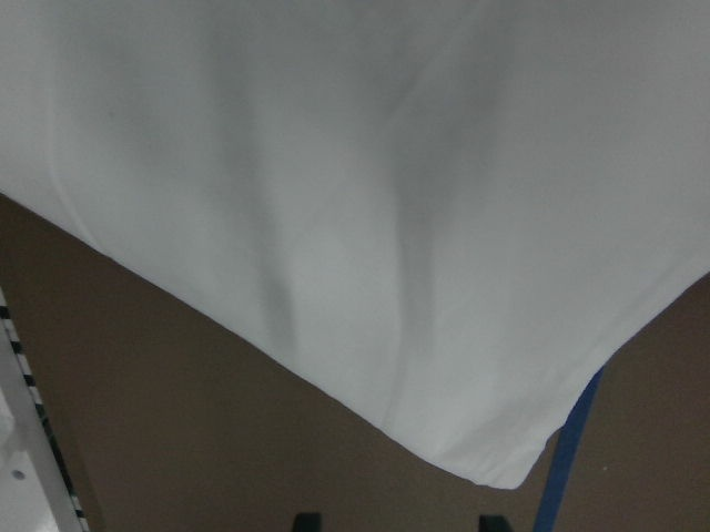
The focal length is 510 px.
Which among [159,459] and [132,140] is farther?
[159,459]

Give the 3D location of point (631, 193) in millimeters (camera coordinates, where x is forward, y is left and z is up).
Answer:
(186, -100, 26)

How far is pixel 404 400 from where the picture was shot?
23.0cm

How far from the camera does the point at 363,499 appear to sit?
0.270 meters

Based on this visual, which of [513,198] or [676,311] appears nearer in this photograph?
[513,198]

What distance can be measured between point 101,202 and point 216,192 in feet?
0.149

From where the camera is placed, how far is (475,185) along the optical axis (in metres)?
0.187

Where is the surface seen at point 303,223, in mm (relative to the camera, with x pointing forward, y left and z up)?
(197, 20, 16)

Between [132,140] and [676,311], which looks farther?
[676,311]

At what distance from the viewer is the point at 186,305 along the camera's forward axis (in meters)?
0.221

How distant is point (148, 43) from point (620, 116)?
161mm

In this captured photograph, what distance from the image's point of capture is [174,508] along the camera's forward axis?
283 mm

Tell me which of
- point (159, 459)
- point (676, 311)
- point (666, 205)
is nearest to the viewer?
point (666, 205)

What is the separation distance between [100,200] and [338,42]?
10.7 cm

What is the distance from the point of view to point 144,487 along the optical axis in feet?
0.908

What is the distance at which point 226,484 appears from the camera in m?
0.271

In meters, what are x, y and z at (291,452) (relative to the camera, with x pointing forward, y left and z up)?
(0.257, 0.033, -0.094)

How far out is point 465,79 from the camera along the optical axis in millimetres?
172

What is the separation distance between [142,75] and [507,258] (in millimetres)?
147

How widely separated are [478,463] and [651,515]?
0.100 metres

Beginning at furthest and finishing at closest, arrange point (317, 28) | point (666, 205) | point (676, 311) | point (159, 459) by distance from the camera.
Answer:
point (159, 459), point (676, 311), point (666, 205), point (317, 28)

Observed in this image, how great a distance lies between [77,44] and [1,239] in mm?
92

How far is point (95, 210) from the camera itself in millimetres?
198
